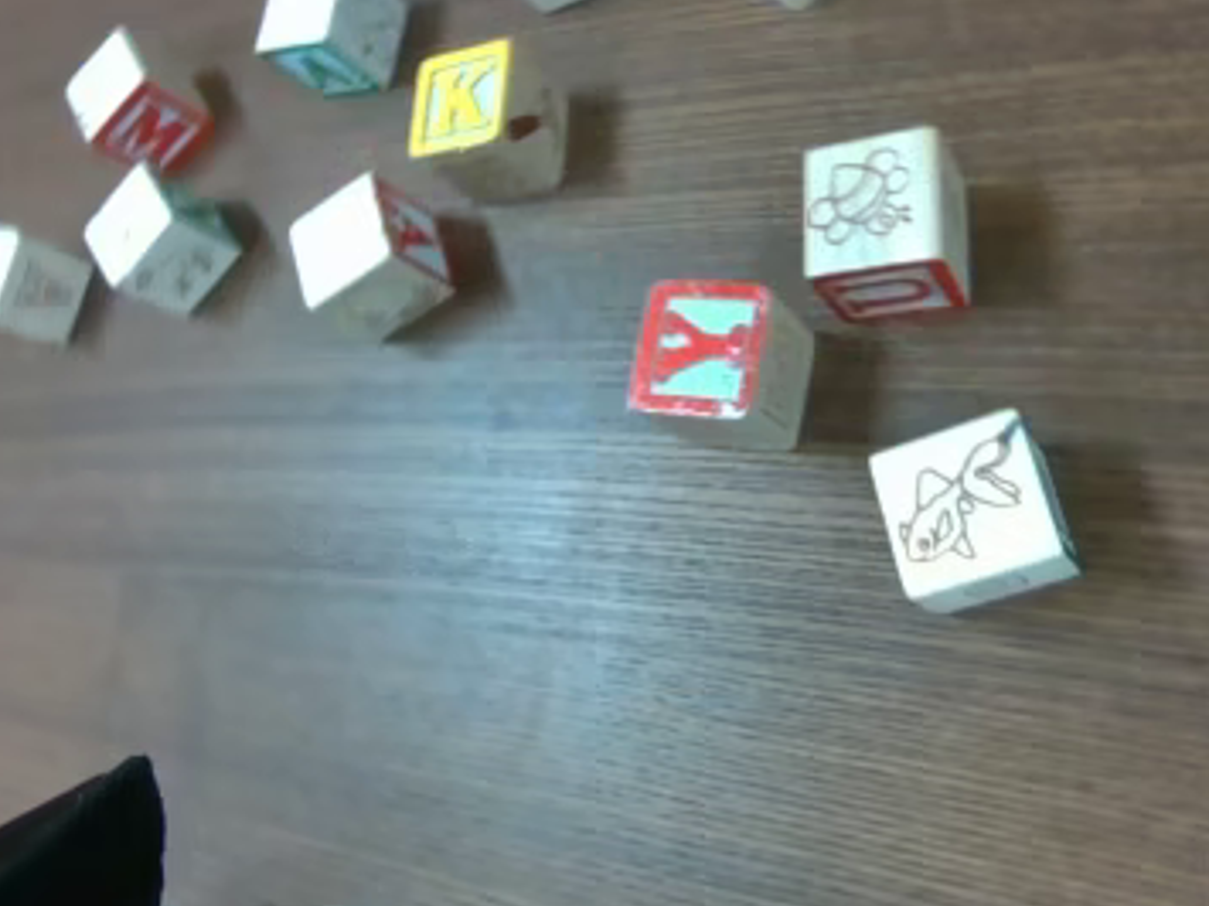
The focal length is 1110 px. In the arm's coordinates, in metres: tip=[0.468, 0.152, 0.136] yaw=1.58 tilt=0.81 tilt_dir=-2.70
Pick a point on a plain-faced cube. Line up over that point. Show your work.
Plain-faced cube: pixel (338, 15)
Going straight down, the gripper lands at: (988, 793)
Offset right in the image ~ -0.170 m
Offset up in the image ~ 0.217 m
Image right, in the arm's axes = (cos(yaw), sin(yaw)) = (cos(1.58), sin(1.58)) = (-0.009, 1.000)
Image up, in the arm's axes = (-sin(yaw), cos(yaw)) = (-1.000, -0.009)
Move = offset right * image right + offset up * image up = -0.170 * (-0.009, 1.000) + 0.217 * (-1.000, -0.009) = (-0.215, -0.172) m
Goal = tip + move = (0.468, 0.152) + (-0.215, -0.172) = (0.253, -0.020) m
Length of the move = sqrt((-0.215)**2 + (-0.172)**2) = 0.275 m
Lined up before the move (within 0.02 m)? 0.275 >= 0.02, so no
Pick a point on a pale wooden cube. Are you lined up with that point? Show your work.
Pale wooden cube: pixel (883, 185)
Going straight down, the gripper lands at: (988, 793)
Offset right in the image ~ -0.008 m
Offset up in the image ~ 0.121 m
Image right, in the arm's axes = (cos(yaw), sin(yaw)) = (cos(1.58), sin(1.58)) = (-0.009, 1.000)
Image up, in the arm's axes = (-sin(yaw), cos(yaw)) = (-1.000, -0.009)
Move = offset right * image right + offset up * image up = -0.008 * (-0.009, 1.000) + 0.121 * (-1.000, -0.009) = (-0.121, -0.009) m
Goal = tip + move = (0.468, 0.152) + (-0.121, -0.009) = (0.347, 0.143) m
Length of the move = sqrt((-0.121)**2 + (-0.009)**2) = 0.121 m
Lined up (within 0.02 m)? 0.121 >= 0.02, so no
